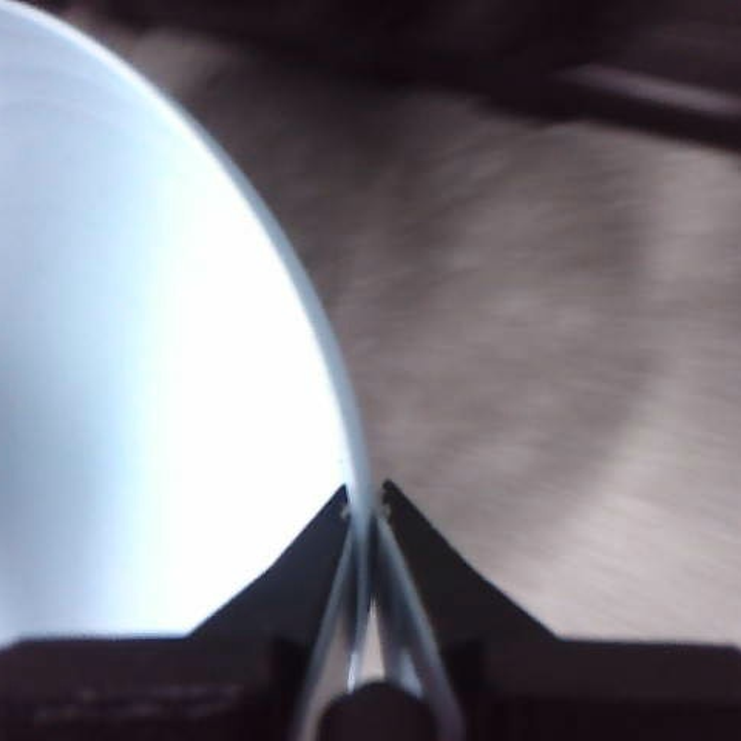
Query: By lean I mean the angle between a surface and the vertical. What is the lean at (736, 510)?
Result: 90°
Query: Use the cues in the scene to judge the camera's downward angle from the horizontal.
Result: 65°
